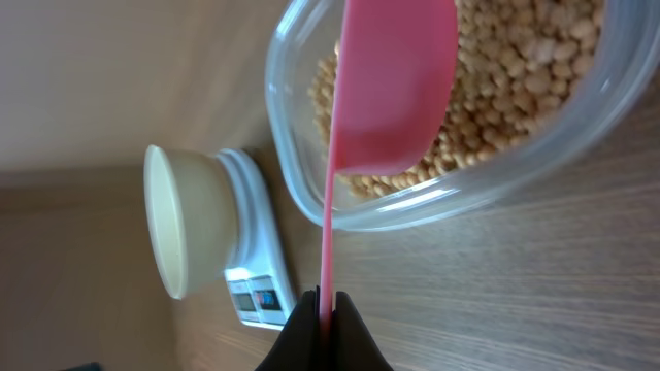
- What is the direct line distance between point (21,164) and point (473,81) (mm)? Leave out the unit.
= 1148
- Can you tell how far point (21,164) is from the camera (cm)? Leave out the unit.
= 88.1
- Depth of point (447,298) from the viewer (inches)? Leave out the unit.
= 7.9
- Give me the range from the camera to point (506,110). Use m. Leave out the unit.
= 0.123
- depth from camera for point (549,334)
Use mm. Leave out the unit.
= 156
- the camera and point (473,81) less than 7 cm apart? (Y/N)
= N
